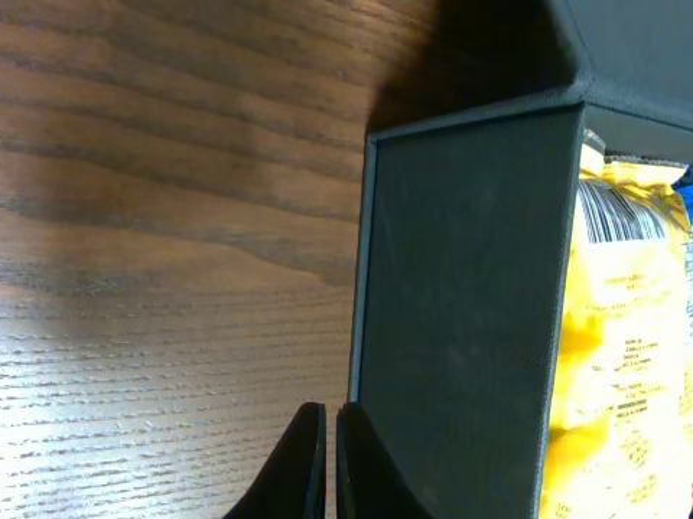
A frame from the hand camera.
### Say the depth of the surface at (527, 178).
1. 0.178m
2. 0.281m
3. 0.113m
3

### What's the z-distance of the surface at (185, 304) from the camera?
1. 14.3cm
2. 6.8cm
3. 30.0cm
1

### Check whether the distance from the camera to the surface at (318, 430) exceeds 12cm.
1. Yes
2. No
2

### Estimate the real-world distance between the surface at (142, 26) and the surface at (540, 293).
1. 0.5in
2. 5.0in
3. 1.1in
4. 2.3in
2

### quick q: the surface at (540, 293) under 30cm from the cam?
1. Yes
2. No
1

